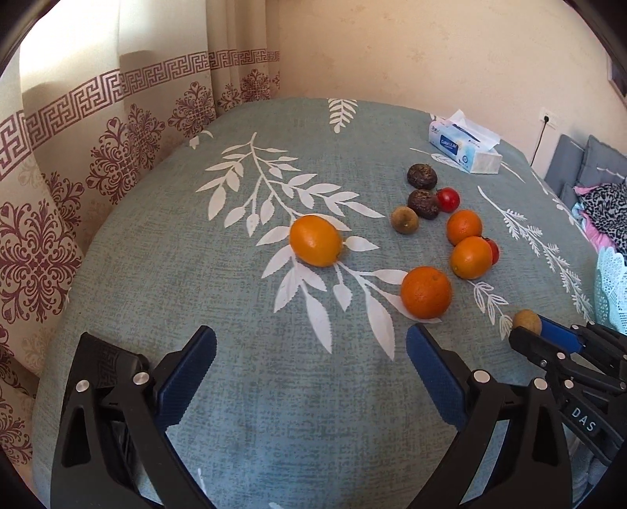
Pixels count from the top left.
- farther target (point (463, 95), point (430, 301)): Point (463, 95)
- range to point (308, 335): 16 centimeters
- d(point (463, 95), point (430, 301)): 124 centimeters
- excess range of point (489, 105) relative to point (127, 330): 65 centimeters
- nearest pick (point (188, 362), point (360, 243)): Point (188, 362)
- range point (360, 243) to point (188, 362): 17 centimeters
